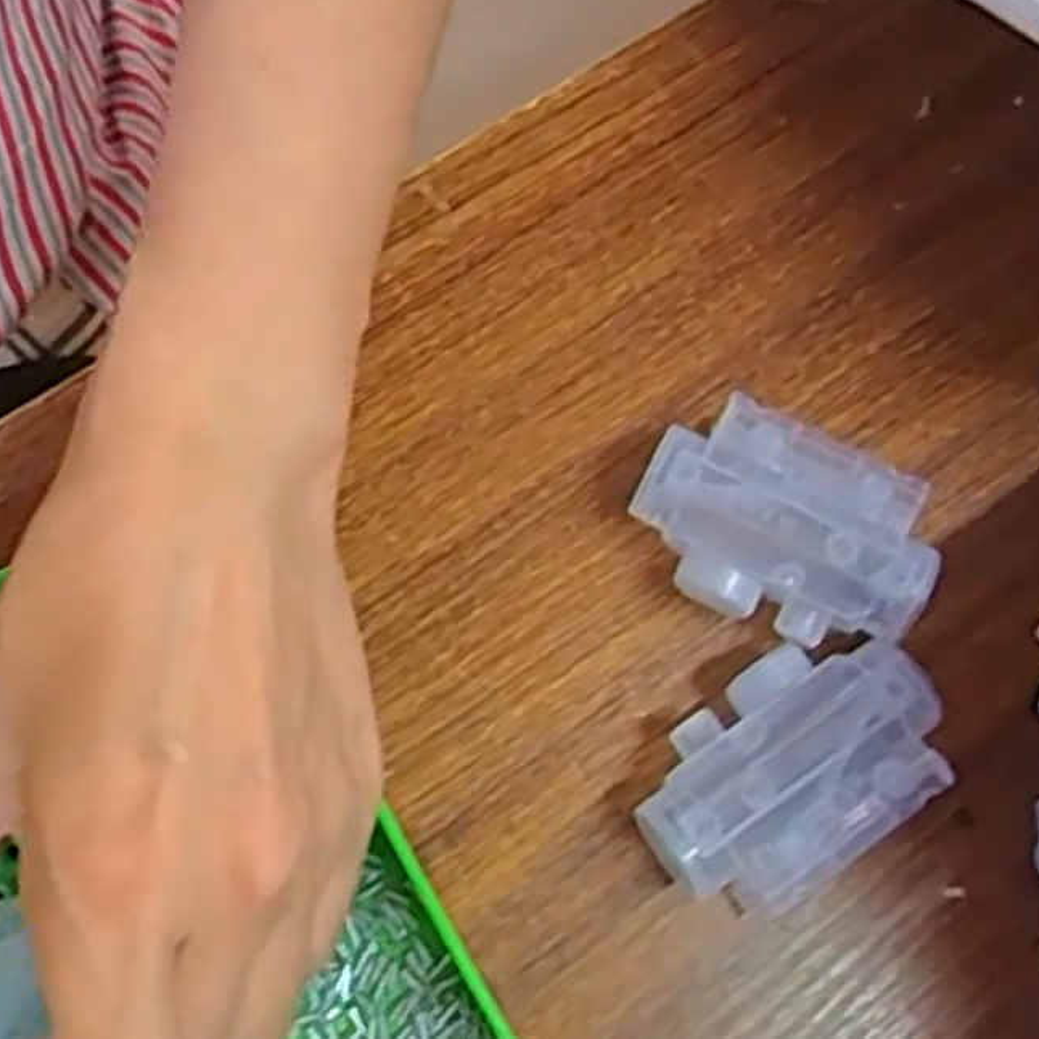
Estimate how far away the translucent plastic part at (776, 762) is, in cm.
28.9
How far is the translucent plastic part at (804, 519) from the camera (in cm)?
30.1
